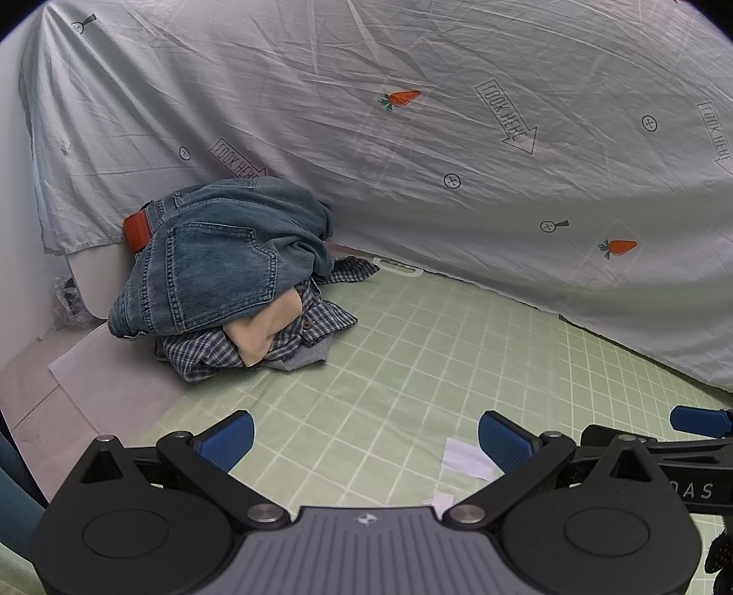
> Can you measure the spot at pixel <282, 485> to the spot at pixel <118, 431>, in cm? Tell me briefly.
My estimate is 18.7 cm.
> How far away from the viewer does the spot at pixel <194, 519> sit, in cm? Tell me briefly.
About 5.3 cm.
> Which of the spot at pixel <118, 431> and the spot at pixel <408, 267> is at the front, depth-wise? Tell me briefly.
The closer one is the spot at pixel <118, 431>.
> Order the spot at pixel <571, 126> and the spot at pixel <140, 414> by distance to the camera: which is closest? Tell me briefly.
the spot at pixel <140, 414>
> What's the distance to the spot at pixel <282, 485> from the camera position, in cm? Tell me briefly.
26.8 cm or so.
